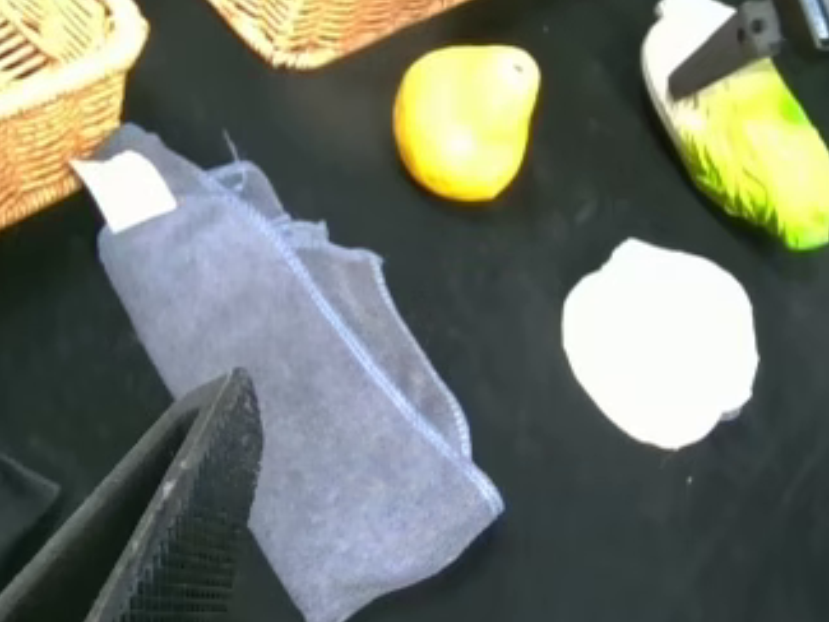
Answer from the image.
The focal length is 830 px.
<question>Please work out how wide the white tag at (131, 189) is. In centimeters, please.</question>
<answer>2.3</answer>
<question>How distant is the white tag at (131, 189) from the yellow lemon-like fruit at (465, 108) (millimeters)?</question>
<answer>157</answer>
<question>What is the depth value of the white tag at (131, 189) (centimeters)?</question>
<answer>30.9</answer>
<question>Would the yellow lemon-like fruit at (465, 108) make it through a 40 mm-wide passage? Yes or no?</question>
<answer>No</answer>
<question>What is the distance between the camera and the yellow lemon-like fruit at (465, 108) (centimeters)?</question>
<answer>38.6</answer>
